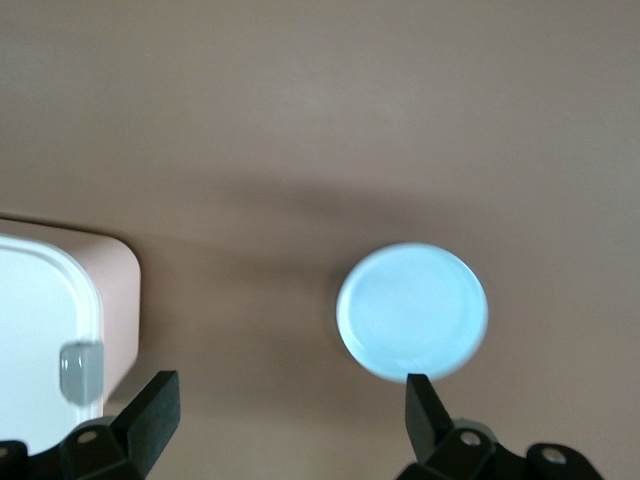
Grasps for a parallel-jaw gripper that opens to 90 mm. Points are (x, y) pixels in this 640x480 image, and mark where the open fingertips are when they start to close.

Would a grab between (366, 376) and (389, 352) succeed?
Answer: Yes

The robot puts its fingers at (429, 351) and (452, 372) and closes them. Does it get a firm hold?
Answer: Yes

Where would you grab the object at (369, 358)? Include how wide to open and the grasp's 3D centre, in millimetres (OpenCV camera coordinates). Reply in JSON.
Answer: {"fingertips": [[440, 270], [459, 246]], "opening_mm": 38, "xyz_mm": [159, 21, 481]}

